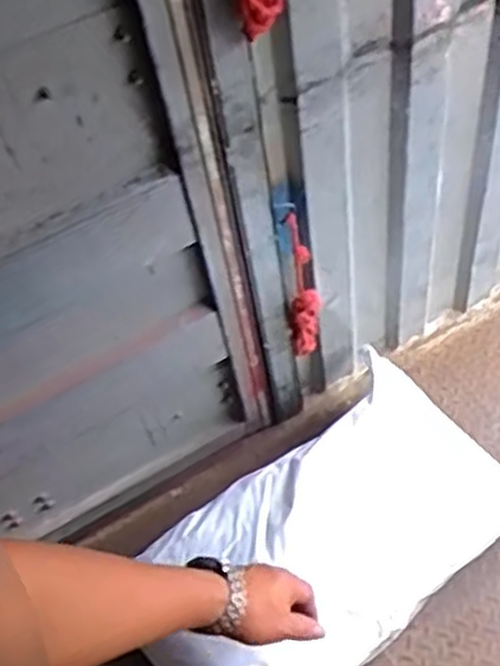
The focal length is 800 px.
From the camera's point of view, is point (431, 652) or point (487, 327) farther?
point (487, 327)

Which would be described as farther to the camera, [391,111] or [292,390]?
[292,390]

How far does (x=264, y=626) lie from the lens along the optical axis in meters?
0.695

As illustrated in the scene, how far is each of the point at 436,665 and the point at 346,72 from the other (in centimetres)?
99.9

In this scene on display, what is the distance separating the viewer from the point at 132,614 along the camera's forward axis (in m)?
0.598

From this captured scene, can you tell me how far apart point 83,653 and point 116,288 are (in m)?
0.629

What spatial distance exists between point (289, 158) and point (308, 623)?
66.0 centimetres

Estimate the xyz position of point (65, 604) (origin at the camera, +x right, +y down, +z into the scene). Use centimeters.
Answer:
(-12.8, 19.0, 56.6)

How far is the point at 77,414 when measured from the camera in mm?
1324

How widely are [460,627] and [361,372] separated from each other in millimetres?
534

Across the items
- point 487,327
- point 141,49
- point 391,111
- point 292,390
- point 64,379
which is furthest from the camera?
point 487,327

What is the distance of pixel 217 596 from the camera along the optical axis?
65.8 cm

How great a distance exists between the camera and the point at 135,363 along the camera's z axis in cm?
132.1

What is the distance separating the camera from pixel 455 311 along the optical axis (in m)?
1.719

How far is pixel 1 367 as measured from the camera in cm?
116.7

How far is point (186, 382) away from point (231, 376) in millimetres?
109

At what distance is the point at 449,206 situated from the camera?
1.449 meters

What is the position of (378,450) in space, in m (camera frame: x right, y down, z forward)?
(0.227, 0.208, 1.398)

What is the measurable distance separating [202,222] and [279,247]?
0.579ft

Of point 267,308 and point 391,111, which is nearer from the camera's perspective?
point 391,111

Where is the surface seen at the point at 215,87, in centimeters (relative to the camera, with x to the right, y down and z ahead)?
(-4.1, -29.3, 96.1)

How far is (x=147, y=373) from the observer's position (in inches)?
53.28

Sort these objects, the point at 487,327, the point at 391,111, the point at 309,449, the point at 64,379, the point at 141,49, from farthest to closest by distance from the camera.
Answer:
1. the point at 487,327
2. the point at 309,449
3. the point at 64,379
4. the point at 391,111
5. the point at 141,49
